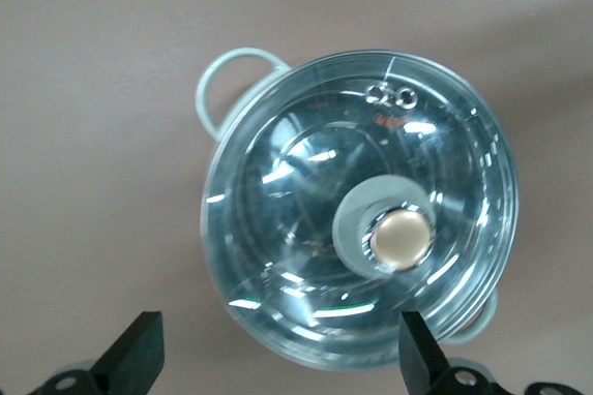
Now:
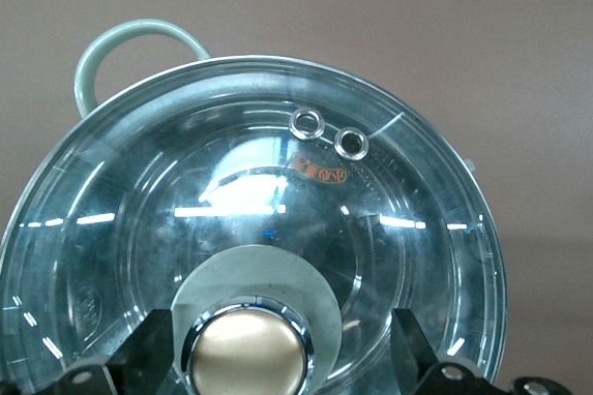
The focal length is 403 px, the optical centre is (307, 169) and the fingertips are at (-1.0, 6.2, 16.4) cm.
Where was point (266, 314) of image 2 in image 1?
[401, 211]
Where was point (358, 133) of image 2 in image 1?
[410, 90]
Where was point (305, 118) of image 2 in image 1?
[375, 89]
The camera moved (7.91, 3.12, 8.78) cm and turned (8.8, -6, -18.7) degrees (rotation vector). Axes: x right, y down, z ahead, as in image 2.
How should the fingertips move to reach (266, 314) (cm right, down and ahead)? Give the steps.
Match in image 1: (401, 211)
Lens distortion: small
Without the rotation = (401, 211) rotated by (-8.8, 6, 18.7) degrees = (420, 314)
Parallax in x = 420 - 266 = 154 px
Pixels from centre = 420 - 307 = 113 px
Depth = (focal length × move right - pixels from centre × move ahead) / parallax = (403 × 7.91 - 113 × 8.78) / 154 = (3187.73 - 992.14) / 154 = 2195.59 / 154 = 14.3 cm
Right of the camera = (x - centre x) × depth / focal length = (266 - 307) × 14.3 / 403 = -1.5 cm
Down from the camera = (y - centre y) × depth / focal length = (314 - 169) × 14.3 / 403 = 5.1 cm
From the fingertips = (right, down, depth) - fingertips = (-1.5, 5.1, 14.3) - (-1.0, 6.2, 16.4) = (-0.5, -1.1, -2.1) cm
Between the fingers? maybe
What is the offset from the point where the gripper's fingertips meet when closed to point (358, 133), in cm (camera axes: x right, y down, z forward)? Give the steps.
Match in image 1: (410, 90)
Lens distortion: small
Without the rotation = (410, 90) rotated by (-8.8, 6, 18.7) degrees = (465, 195)
Parallax in x = 465 - 358 = 107 px
Pixels from centre = 465 - 307 = 158 px
Depth = (focal length × move right - pixels from centre × move ahead) / parallax = (403 × 7.91 - 158 × 8.78) / 107 = (3187.73 - 1387.24) / 107 = 1800.49 / 107 = 16.8 cm
Right of the camera = (x - centre x) × depth / focal length = (358 - 307) × 16.8 / 403 = 2.1 cm
Down from the camera = (y - centre y) × depth / focal length = (133 - 169) × 16.8 / 403 = -1.5 cm
From the fingertips = (right, down, depth) - fingertips = (2.1, -1.5, 16.8) - (-1.0, 6.2, 16.4) = (3.1, -7.7, 0.4) cm
Between the fingers? no
